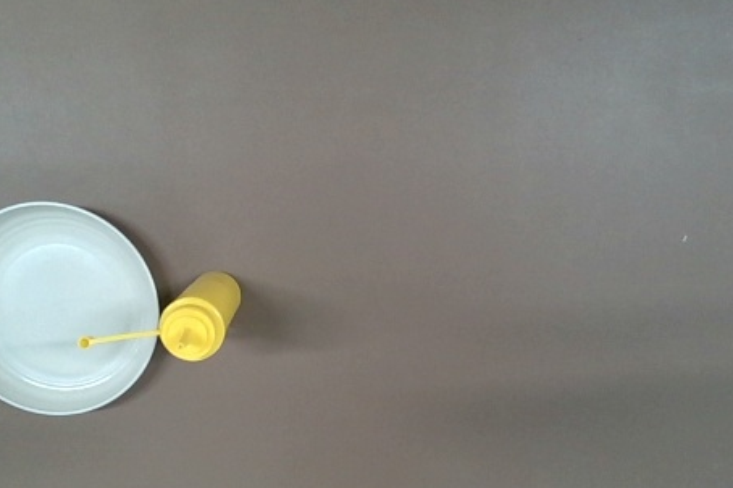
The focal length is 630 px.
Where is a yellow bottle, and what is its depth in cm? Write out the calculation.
Position in the image: (196, 320)
Edge pixels: (180, 294), (224, 337)
Apparent size = sqrt((224 - 180)^2 + (337 - 294)^2) = 62 px
Physical size ≈ 4.4 cm
Distance from the camera = focal length * physical size / apparent size = 630 * 4.4 / 62 = 44.7 cm
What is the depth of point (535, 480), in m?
0.622
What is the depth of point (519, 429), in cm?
61.1
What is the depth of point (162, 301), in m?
0.587
